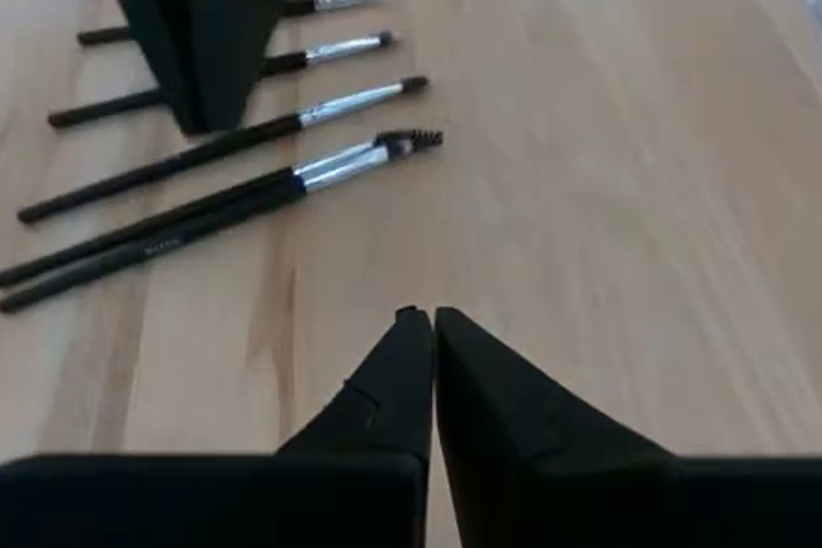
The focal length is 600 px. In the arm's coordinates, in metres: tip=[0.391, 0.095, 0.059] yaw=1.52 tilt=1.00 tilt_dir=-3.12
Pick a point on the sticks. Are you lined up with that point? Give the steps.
Sticks: at (203, 153)
Where the gripper would land if lowered vertically: (435, 430)
Error right in the image: about -0.077 m
Error up in the image: about 0.100 m
Image right, in the arm's axes = (cos(yaw), sin(yaw)) = (cos(1.52), sin(1.52)) = (0.051, 0.999)
Image up, in the arm's axes = (-sin(yaw), cos(yaw)) = (-0.999, 0.051)
Move = error right * image right + error up * image up = -0.077 * (0.051, 0.999) + 0.100 * (-0.999, 0.051) = (-0.104, -0.072) m
New position = tip + move = (0.391, 0.095) + (-0.104, -0.072) = (0.287, 0.023) m
Length of the move = sqrt((-0.104)^2 + (-0.072)^2) = 0.126 m
Lined up (within 0.02 m)? 0.126 >= 0.02, so no
